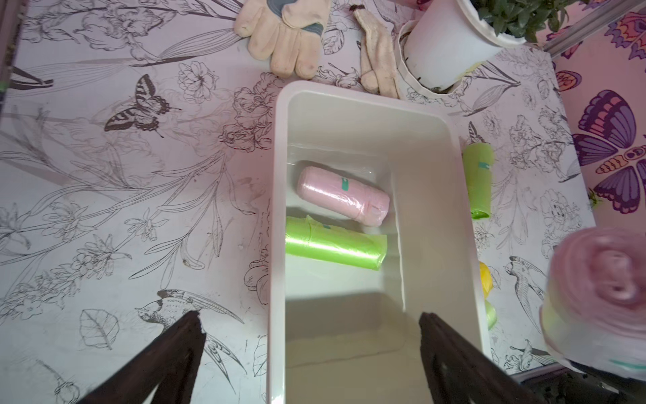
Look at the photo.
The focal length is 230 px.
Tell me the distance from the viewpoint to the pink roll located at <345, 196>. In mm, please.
316 mm

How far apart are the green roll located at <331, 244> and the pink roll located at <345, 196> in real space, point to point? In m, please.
0.066 m

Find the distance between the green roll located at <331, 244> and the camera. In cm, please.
29.4 cm

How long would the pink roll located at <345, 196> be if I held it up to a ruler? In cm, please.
13.7 cm

